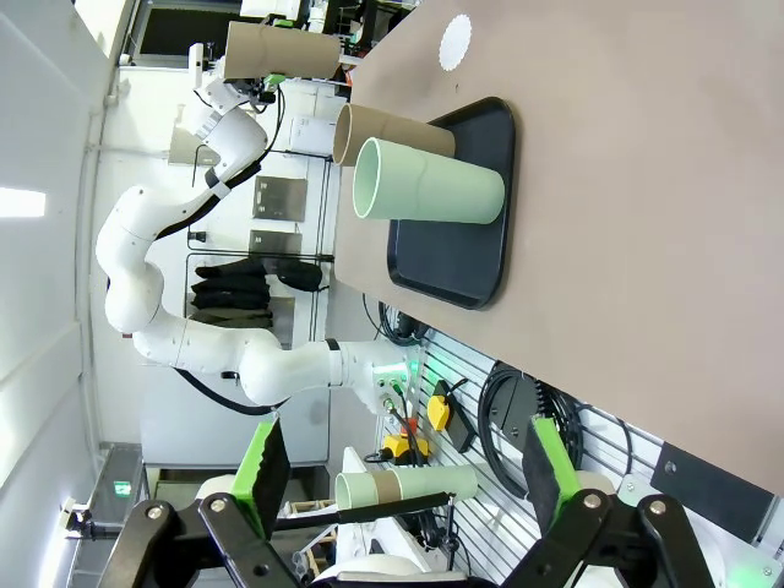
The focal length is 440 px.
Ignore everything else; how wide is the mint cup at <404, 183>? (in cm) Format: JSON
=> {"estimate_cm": 7.2}
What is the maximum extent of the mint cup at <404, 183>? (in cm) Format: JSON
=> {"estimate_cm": 17.3}
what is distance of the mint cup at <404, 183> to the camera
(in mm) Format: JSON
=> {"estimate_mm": 435}
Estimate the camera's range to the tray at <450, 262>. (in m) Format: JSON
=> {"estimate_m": 0.610}
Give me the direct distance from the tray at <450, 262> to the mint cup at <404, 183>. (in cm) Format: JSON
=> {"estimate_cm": 19.8}
